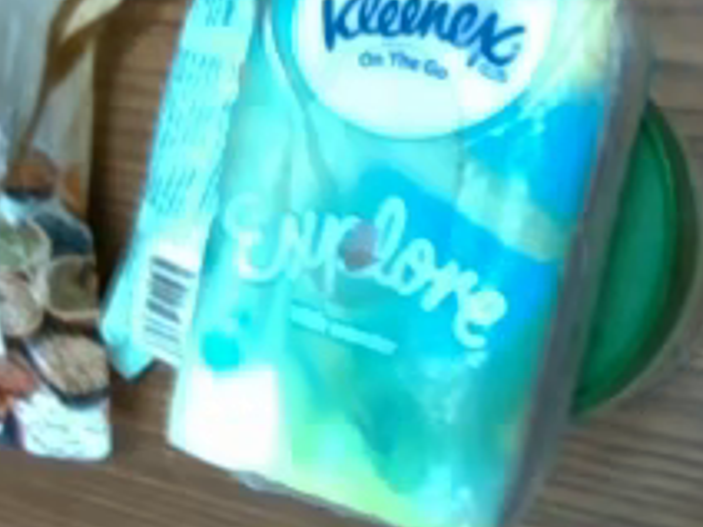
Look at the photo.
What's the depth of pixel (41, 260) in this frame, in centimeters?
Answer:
26.5
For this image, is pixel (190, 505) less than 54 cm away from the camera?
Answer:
yes
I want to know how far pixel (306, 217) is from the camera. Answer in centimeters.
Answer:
14.6
